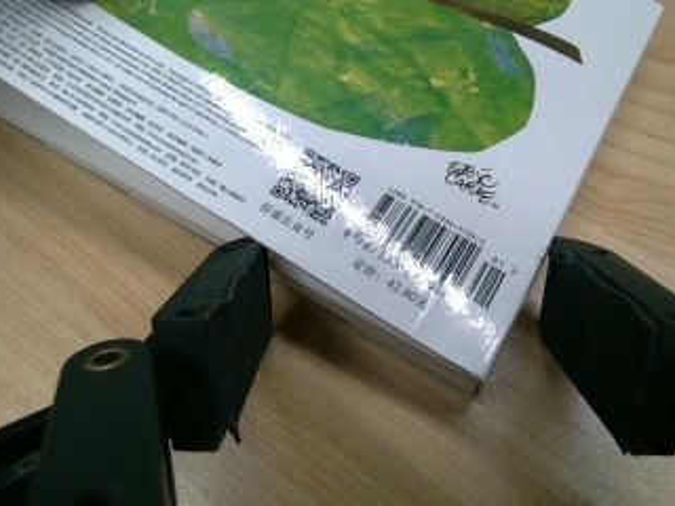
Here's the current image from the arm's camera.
(1) I'm wondering how far the point at x=557, y=456 is from the point at x=408, y=329. I need it in cm. Format: JSON
Solution: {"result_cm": 4.4}
(2) How far is the point at x=408, y=329 from where the picture was taken (cm)? Format: JSON
Solution: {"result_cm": 7.9}
(3) What distance is the point at x=340, y=66 from the camera at (cm)? Format: JSON
Solution: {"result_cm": 10.0}
(4) For this image, determine the depth of the point at x=484, y=464. I need it in cm. Format: JSON
Solution: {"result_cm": 9.1}
(5) Of the two, the point at x=557, y=456 and the point at x=24, y=323, which one is farther back? Format: JSON
Solution: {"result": "point at x=24, y=323"}
